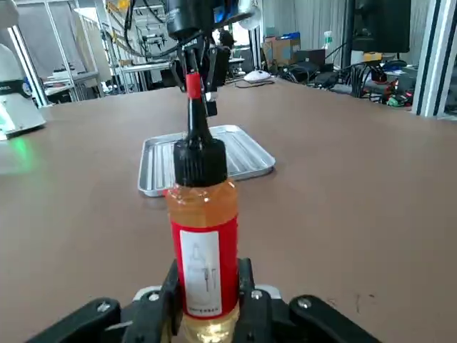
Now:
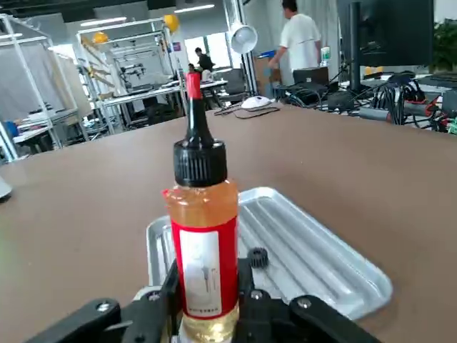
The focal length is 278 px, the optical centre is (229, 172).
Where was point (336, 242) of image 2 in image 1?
[259, 149]
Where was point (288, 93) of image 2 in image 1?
[285, 70]
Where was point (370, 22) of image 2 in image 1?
[364, 10]
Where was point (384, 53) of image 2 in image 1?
[372, 40]
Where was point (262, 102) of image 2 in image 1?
[263, 76]
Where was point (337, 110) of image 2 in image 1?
[320, 86]
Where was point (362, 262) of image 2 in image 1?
[267, 156]
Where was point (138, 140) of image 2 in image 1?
[149, 98]
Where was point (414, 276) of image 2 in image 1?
[294, 165]
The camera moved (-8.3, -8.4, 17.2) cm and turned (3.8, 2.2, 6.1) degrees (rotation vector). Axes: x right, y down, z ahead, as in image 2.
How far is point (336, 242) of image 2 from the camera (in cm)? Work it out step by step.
Match in image 1: (259, 149)
Lens distortion: small
With the camera's turn undone = (259, 149) rotated by (-3.8, -2.2, -6.1) degrees = (247, 165)
Parallax in x = 247 - 336 = -89 px
Pixels from centre = 247 - 229 = 18 px
Depth = (focal length × move right - pixels from centre × move ahead) / parallax = (278 × (-8.3) - 18 × 17.2) / (-89) = (-2307.4 - 309.6) / (-89) = -2617 / (-89) = 29.4 cm
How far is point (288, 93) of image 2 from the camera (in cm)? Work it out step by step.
Match in image 1: (285, 70)
Lens distortion: small
With the camera's turn undone = (285, 70) rotated by (-3.8, -2.2, -6.1) degrees = (263, 86)
Parallax in x = 263 - 288 = -25 px
Pixels from centre = 263 - 229 = 34 px
Depth = (focal length × move right - pixels from centre × move ahead) / parallax = (278 × (-8.3) - 34 × 17.2) / (-25) = (-2307.4 - 584.8) / (-25) = -2892.2 / (-25) = 115.7 cm
